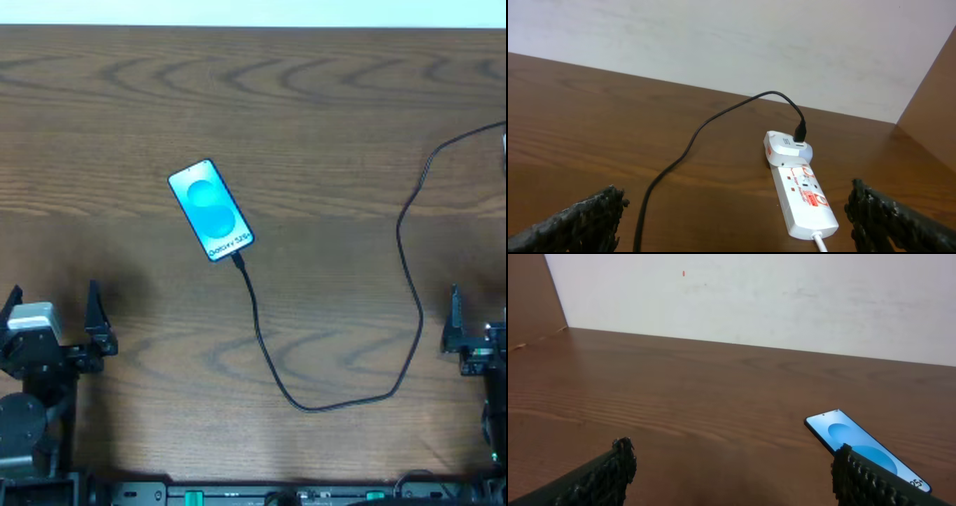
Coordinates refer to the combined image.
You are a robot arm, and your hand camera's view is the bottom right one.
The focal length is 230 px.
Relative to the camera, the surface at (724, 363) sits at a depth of 52 cm.
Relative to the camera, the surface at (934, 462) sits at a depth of 30 cm.
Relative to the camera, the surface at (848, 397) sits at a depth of 43 cm.
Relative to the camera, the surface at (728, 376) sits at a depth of 47 cm.
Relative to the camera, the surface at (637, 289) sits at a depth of 58 cm.
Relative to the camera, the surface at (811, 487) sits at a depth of 26 cm.
